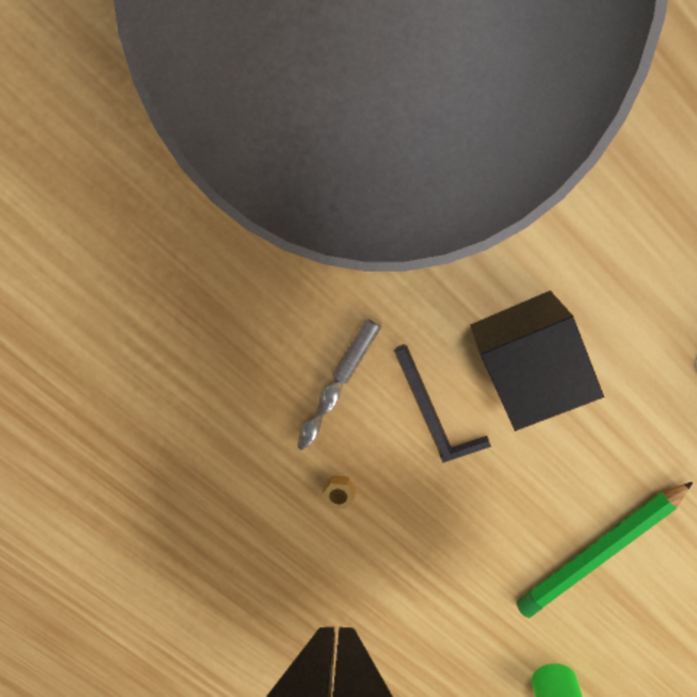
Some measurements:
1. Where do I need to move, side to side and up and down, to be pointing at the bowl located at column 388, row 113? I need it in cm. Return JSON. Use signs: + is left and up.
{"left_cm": -1.3, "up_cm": 11.6}
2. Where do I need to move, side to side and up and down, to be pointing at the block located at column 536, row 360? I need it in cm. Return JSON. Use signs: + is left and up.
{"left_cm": -6.4, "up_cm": 3.7}
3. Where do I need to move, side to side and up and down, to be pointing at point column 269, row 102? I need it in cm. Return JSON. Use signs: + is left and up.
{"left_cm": 2.8, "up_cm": 12.0}
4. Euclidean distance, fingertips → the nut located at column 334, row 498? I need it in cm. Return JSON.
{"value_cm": 12.2}
